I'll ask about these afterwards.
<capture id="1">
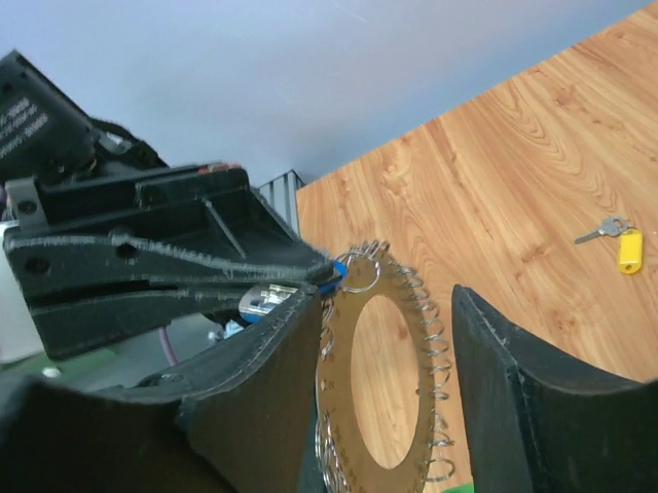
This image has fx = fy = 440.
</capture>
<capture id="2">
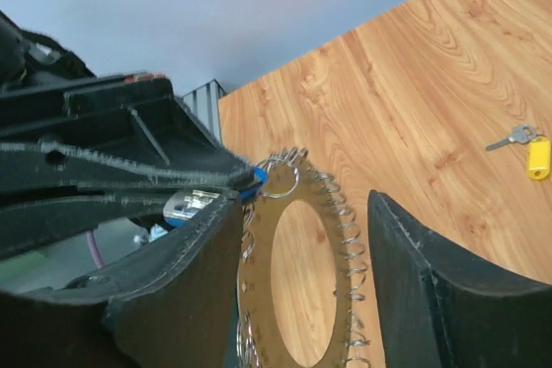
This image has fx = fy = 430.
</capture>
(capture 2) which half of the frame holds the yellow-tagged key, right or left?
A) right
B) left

A)

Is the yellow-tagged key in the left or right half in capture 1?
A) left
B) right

B)

